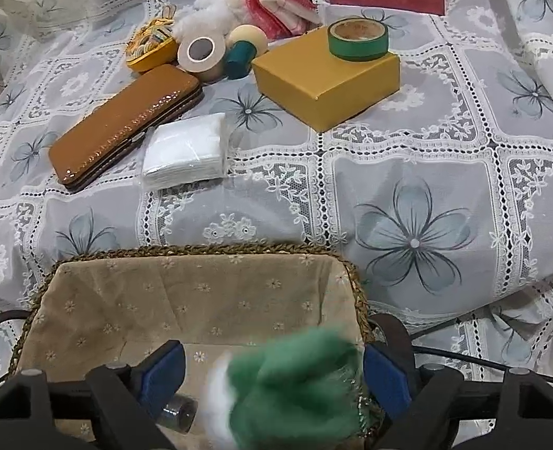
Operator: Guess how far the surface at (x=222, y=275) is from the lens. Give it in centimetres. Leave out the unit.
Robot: 26.3
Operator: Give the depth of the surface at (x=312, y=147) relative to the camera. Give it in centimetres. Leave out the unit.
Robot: 26.7
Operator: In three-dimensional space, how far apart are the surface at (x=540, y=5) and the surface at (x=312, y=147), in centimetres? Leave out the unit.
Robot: 27.5
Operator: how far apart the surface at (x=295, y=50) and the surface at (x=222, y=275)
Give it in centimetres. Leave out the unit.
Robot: 18.8
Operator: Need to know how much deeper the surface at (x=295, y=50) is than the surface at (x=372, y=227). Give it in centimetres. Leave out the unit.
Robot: 6.0
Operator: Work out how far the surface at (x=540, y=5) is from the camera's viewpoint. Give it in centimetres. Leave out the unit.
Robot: 26.4
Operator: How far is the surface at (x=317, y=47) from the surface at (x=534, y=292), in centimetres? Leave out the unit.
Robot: 25.0
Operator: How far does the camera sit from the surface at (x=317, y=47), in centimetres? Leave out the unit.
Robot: 29.4
